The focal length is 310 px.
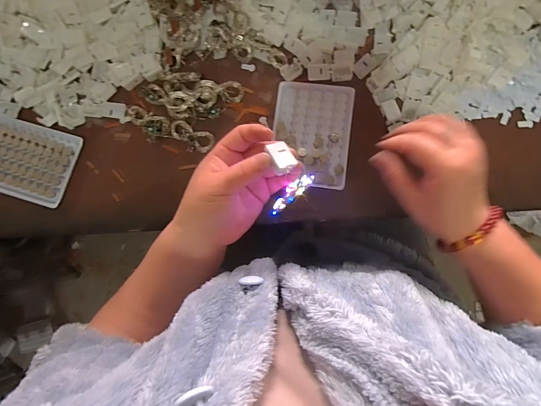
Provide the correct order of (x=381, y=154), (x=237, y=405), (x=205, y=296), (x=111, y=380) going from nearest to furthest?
1. (x=237, y=405)
2. (x=111, y=380)
3. (x=205, y=296)
4. (x=381, y=154)

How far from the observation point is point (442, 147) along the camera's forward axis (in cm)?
25.6

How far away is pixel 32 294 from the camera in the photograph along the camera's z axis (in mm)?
1203

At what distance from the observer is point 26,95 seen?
0.42 meters

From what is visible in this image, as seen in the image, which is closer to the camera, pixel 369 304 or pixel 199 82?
pixel 369 304

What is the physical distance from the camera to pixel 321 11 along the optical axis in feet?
1.29

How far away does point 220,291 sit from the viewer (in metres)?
0.26

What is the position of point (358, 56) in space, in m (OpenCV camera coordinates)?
(0.113, -0.186, 0.382)

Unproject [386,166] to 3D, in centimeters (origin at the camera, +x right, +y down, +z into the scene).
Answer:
(11.2, -3.5, 28.6)

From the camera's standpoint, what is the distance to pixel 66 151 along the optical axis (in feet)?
1.35

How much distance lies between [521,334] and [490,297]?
0.120 ft

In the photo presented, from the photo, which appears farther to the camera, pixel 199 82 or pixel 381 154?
pixel 199 82

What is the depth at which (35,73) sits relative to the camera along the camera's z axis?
42.7 cm

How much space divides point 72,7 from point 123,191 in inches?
9.60

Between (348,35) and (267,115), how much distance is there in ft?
0.47

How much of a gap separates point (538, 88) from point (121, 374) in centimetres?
52.0

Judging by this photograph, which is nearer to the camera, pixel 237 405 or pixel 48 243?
pixel 237 405

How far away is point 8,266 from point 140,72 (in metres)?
1.07

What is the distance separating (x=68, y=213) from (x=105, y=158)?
82 mm

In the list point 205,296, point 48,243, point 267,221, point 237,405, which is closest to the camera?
point 237,405

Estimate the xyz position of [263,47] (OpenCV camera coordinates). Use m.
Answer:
(-0.008, -0.200, 0.394)

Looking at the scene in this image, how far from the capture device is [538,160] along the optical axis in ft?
1.13

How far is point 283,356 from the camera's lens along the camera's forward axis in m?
0.23
